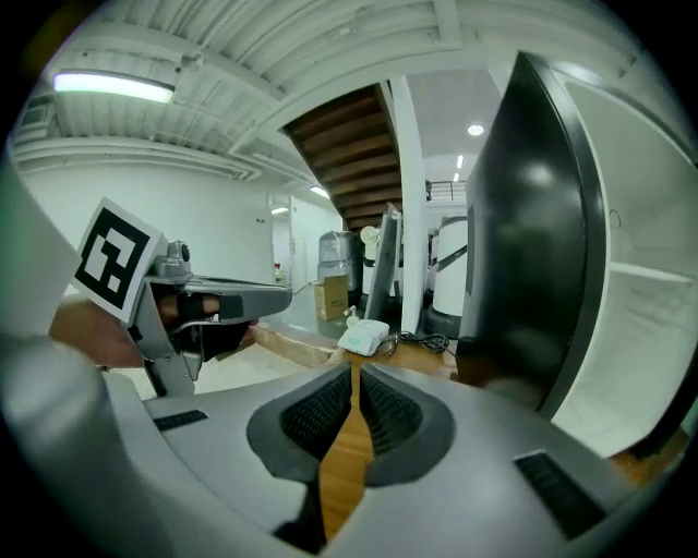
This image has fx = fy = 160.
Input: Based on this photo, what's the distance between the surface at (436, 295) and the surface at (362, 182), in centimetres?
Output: 206.8 cm.
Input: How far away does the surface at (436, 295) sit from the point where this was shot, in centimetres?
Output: 146.3 cm.
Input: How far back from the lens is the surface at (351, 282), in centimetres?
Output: 241.8 cm.
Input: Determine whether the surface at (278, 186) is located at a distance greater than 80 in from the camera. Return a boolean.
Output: True
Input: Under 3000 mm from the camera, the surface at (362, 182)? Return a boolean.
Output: True
